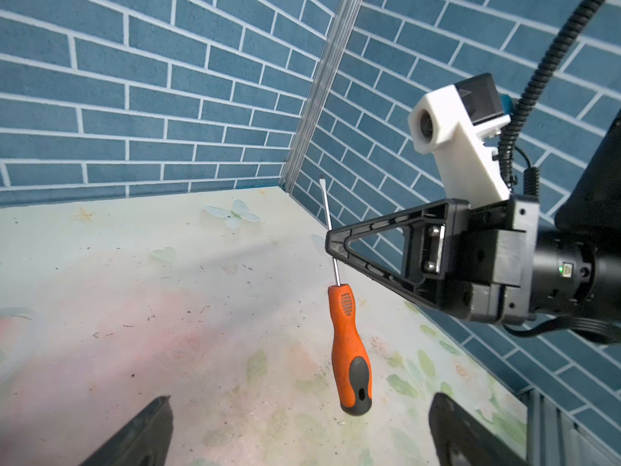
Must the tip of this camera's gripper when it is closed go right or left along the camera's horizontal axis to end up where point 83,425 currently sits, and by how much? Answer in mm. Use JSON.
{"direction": "left", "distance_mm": 197}

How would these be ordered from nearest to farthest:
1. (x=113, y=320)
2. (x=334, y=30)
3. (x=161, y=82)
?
(x=113, y=320)
(x=161, y=82)
(x=334, y=30)

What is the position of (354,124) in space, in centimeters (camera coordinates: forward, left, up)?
(62.4, -10.0, 23.2)

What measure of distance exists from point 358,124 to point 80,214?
1.814 feet

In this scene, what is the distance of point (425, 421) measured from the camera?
0.355 meters

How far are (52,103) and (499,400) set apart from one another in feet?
2.640

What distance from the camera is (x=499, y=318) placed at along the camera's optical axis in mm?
132

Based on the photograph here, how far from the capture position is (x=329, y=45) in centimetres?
61.1

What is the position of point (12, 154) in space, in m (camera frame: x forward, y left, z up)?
(0.341, 0.403, 0.100)

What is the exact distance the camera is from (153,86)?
0.421 m

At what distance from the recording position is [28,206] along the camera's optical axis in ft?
1.245

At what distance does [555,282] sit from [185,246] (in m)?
0.436

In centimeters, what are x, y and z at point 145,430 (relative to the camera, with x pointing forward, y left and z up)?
(7.1, 4.8, -5.4)

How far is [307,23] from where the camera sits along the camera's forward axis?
555mm

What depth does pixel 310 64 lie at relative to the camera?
0.620m

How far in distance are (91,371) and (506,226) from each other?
14.25 inches

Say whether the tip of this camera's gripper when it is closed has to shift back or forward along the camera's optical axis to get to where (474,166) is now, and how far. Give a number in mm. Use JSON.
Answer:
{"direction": "forward", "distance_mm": 79}

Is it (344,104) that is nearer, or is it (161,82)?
(161,82)

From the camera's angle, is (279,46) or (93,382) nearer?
(93,382)

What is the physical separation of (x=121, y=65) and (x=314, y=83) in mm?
407

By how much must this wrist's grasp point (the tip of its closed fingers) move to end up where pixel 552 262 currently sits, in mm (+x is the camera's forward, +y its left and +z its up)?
(62, -141, 41)

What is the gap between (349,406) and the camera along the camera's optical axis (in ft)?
0.540

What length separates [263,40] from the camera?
1.669 ft

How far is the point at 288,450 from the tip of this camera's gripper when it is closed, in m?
0.235

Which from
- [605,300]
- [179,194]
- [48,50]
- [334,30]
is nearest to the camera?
[605,300]

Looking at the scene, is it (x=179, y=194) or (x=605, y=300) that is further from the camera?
(x=179, y=194)

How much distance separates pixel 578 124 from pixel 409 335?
0.391 meters
